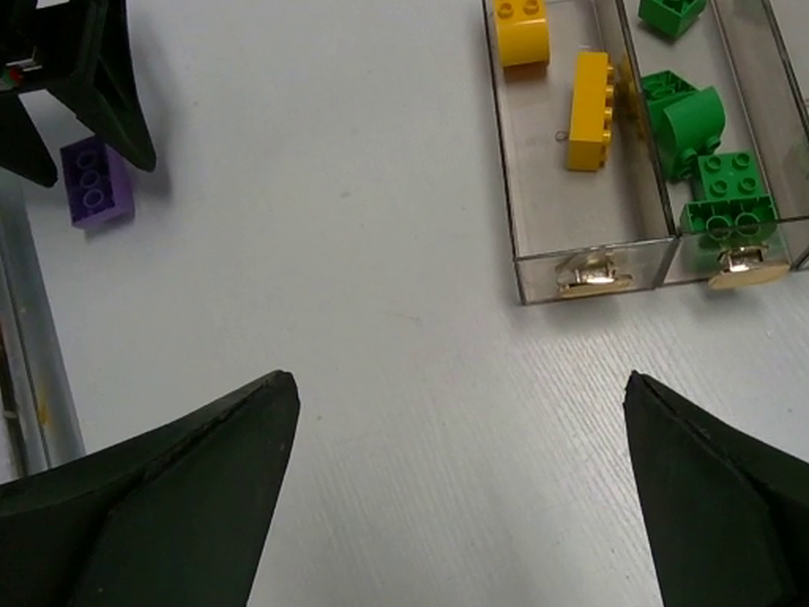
(1) With the gripper held still, would the green brick at x=672, y=2 need to move right to line up with it? Write 1 for yes and 0 for no.
Solution: 0
(2) To get to the yellow brick at x=519, y=2, does the purple brick at x=98, y=188 need to travel up or down in the frame?
Solution: Up.
(3) To reach the purple brick at x=98, y=188 in this image, which way should the green brick at x=672, y=2 go vertically?
Solution: Down.
(4) Horizontally in the photo, is the path from the green brick at x=672, y=2 to the yellow brick at x=519, y=2 to the right or to the left?
Solution: Left.
(5) Does forward motion of 80 centimetres put the gripper's fingertips on the far side of the point level with the green brick at x=672, y=2? Write 1 for yes and 0 for no.
Solution: 1
(6) Going sideways, which direction moves the gripper toward the purple brick at x=98, y=188: right or left?
Solution: Left.
